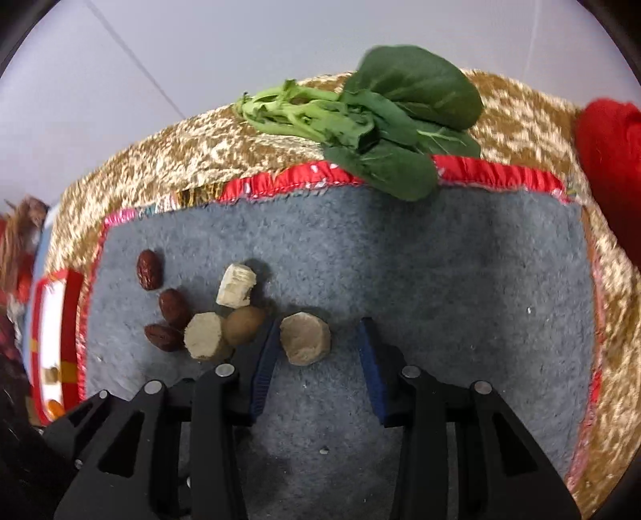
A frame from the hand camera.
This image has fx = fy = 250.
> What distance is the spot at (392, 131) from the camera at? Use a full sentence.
From the lens, the spot at (392, 131) is about 10.4cm away.
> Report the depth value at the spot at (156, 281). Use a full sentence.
Relative to the camera, the spot at (156, 281) sits at a depth of 14.9cm.
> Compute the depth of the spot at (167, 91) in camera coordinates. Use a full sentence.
The picture puts the spot at (167, 91) at a depth of 18.3cm.
